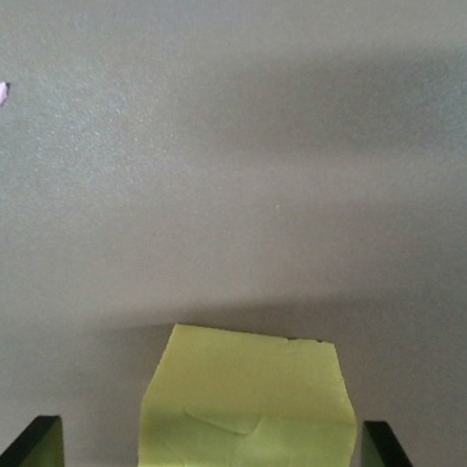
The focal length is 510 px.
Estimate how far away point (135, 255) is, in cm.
19.8
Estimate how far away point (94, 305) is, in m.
0.20
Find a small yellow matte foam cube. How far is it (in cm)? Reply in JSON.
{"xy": [247, 436], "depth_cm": 15.0}
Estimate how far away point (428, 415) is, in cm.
21.2
